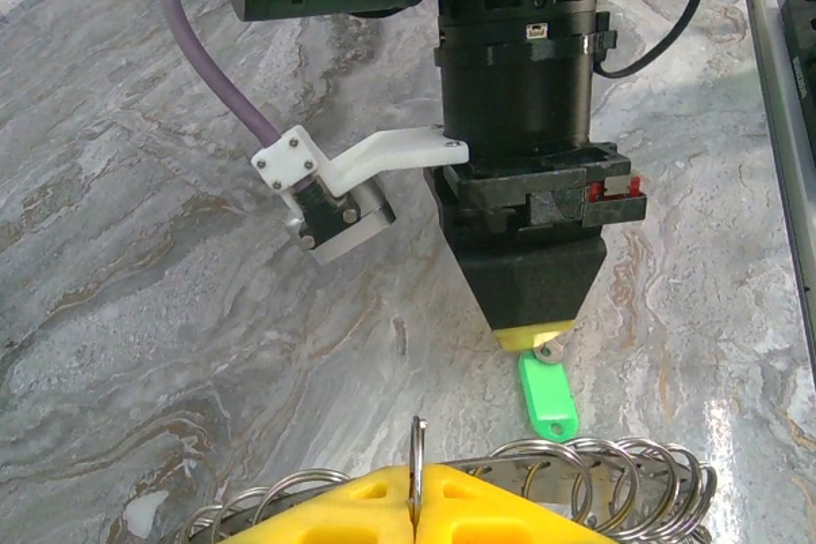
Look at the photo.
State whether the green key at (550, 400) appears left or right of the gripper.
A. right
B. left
A
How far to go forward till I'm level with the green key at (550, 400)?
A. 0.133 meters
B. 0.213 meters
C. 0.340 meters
A
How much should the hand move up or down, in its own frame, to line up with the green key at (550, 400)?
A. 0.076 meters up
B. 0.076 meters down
B
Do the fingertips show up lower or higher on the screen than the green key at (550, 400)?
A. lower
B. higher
A
